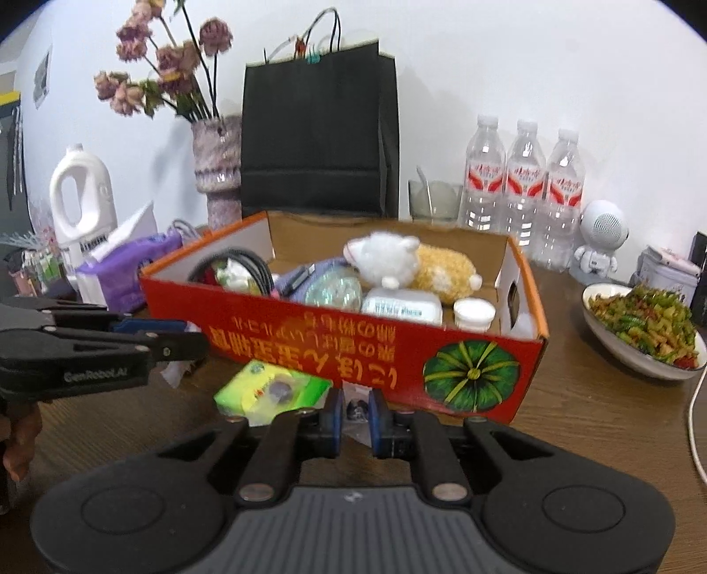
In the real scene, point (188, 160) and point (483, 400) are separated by 842 mm, point to point.
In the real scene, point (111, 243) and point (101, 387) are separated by 296 mm, point to point.
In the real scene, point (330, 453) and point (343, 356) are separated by 126 mm, point to point.
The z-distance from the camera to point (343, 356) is 214 mm.
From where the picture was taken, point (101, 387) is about 109 mm away.
